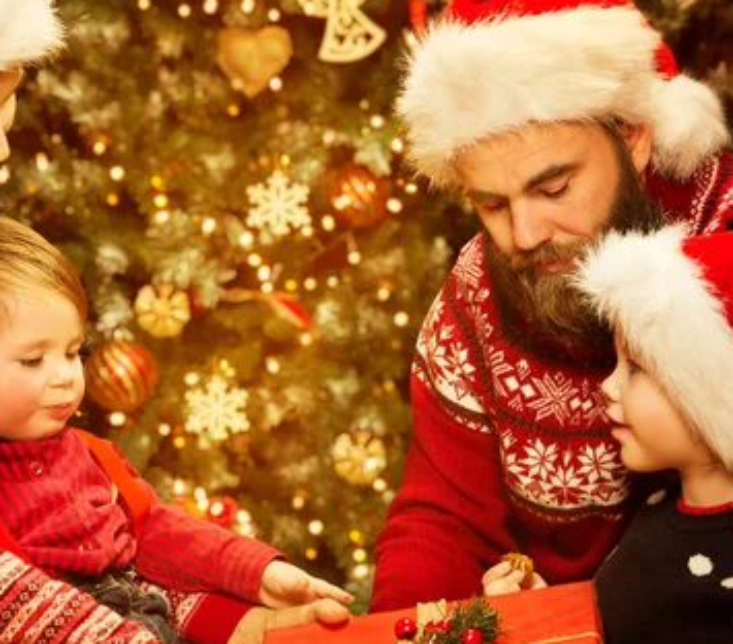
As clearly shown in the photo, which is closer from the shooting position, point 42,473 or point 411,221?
point 42,473

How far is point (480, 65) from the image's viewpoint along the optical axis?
2.18 meters

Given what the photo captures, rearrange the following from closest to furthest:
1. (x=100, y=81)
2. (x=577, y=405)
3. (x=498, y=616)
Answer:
(x=498, y=616)
(x=577, y=405)
(x=100, y=81)

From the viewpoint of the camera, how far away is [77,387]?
7.14 ft

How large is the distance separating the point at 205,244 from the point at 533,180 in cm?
115

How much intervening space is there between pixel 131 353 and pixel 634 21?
1.38 metres

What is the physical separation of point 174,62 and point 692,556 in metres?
1.81

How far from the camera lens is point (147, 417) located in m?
3.19

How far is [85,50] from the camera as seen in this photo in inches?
118

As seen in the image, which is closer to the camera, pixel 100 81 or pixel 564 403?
pixel 564 403

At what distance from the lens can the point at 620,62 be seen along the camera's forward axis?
2202mm

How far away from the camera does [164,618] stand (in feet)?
7.41

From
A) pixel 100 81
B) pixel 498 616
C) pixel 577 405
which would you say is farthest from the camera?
pixel 100 81

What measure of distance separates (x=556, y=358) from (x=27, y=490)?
2.97ft

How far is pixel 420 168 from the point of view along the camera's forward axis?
7.68 feet

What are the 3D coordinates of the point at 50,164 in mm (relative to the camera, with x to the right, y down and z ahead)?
(-711, -356, 3058)

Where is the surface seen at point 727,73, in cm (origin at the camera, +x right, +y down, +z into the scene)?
(89, -61, 347)

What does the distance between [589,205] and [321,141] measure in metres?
1.10

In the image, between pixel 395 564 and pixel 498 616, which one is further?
pixel 395 564

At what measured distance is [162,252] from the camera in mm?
3111

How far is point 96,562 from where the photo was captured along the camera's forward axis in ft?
7.07

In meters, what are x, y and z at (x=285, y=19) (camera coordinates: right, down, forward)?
(-0.19, -0.71, 3.23)

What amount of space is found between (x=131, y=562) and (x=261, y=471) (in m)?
1.06
